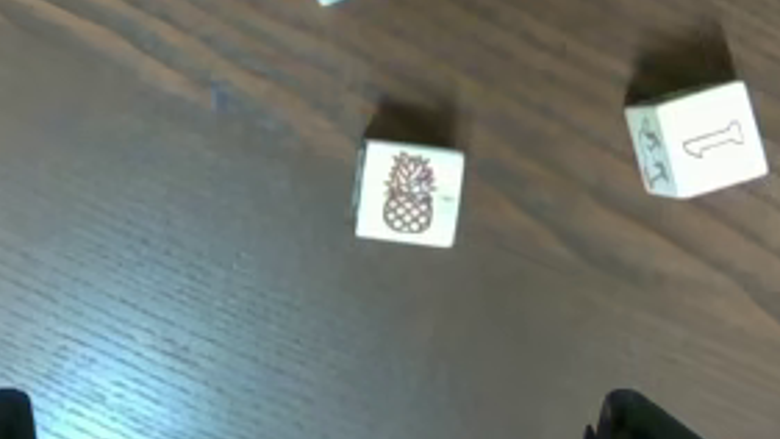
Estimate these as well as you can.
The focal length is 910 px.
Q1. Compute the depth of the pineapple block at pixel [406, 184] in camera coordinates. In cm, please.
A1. around 27.5 cm

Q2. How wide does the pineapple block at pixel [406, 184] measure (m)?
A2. around 0.031 m

